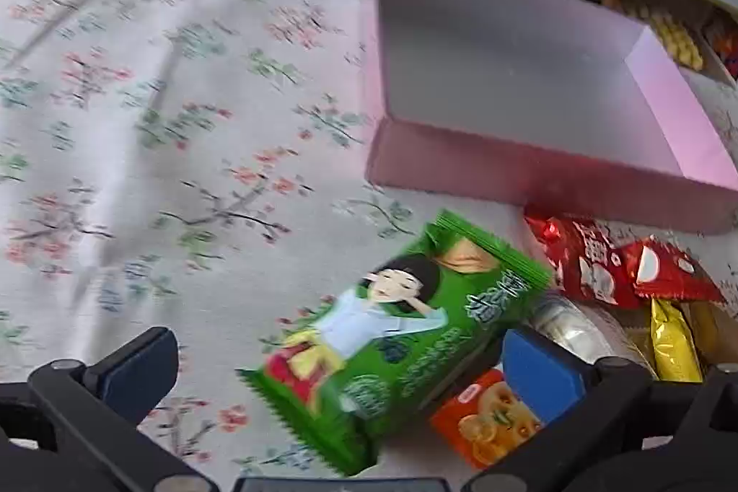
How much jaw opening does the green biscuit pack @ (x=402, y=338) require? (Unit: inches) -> 2.0 in
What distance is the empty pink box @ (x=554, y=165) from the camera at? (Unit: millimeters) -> 257 mm
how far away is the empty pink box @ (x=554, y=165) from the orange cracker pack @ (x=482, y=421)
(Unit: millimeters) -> 145 mm
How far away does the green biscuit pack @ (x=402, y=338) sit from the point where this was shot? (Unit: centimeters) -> 17.4 cm
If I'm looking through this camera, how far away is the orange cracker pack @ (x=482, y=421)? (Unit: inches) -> 6.4 in
